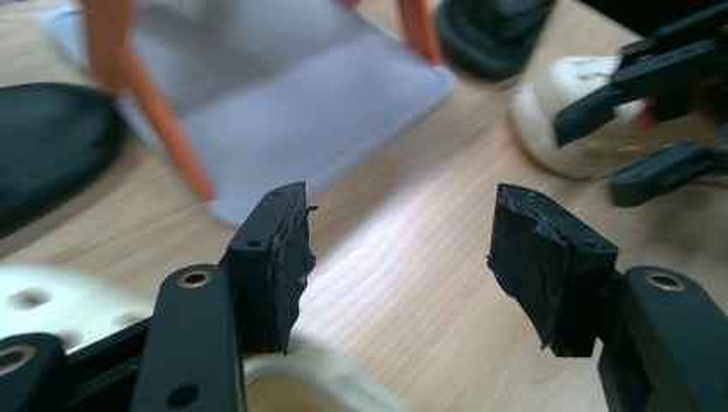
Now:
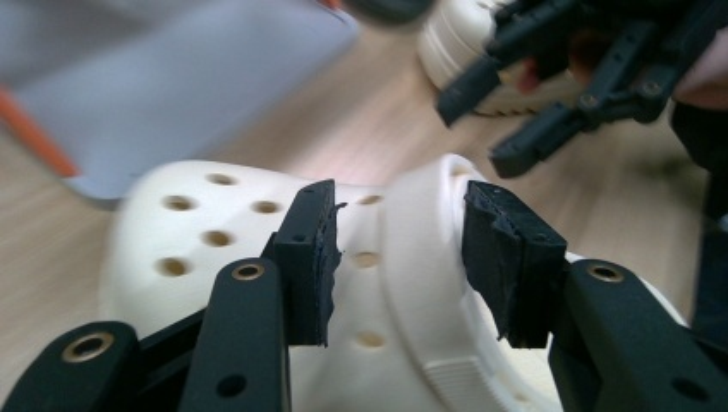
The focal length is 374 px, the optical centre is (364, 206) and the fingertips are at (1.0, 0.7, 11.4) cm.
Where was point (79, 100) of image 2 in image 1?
[219, 132]
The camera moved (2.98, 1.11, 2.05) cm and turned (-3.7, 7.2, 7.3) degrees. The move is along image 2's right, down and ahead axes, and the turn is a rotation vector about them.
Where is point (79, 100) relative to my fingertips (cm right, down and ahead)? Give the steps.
In image 1: (219, 132)
Lens distortion: small
With the camera's turn undone = (219, 132) rotated by (3.7, -7.2, -7.3) degrees = (149, 125)
Disparity in x = 149 − 79 = 70 px
Pixels from centre = 149 − 364 = -215 px
Depth = (focal length × move right − pixels from centre × move ahead) / disparity = (374 × 2.98 − (-215) × 2.05) / 70 = (1114.52 − (-440.75)) / 70 = 1555.27 / 70 = 22.2 cm
Right of the camera ≈ -17.1 cm
Down from the camera ≈ -6.3 cm
Offset = (right, down, depth) − fingertips = (-17.1, -6.3, 22.2) − (1.0, 0.7, 11.4) = (-18.1, -7.0, 10.8) cm
If I closed now, would that point be between the fingertips? no
